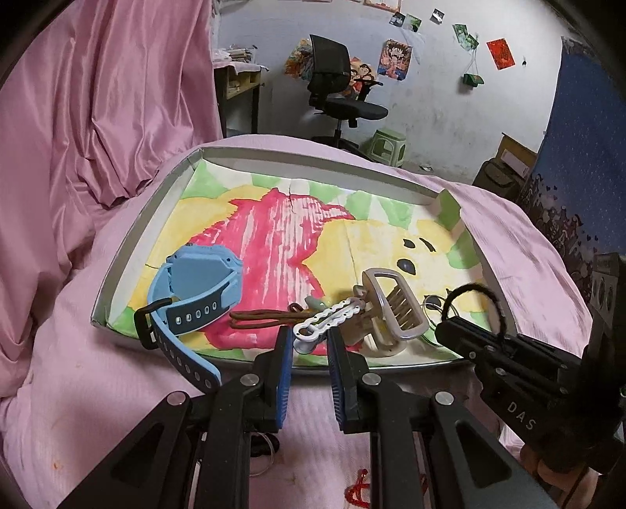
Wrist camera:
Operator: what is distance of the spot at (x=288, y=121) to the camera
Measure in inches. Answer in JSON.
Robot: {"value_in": 67.2}
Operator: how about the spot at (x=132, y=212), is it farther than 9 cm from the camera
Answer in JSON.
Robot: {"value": true}
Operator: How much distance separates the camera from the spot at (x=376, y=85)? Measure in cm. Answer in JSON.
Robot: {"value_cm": 146.9}
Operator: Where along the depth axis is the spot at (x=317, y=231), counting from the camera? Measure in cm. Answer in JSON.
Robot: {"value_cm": 23.5}
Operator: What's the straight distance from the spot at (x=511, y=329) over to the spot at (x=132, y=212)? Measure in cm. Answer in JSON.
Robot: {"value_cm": 43.0}
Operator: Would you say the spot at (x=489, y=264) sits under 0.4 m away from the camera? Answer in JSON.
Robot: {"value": true}
